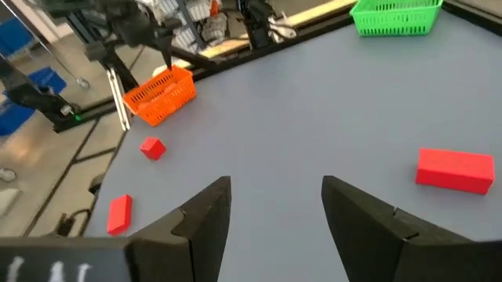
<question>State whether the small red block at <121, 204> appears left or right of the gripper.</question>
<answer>left</answer>
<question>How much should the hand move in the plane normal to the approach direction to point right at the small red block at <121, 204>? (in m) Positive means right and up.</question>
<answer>[-0.217, -0.177]</answer>
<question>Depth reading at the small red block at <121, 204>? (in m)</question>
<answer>0.397</answer>
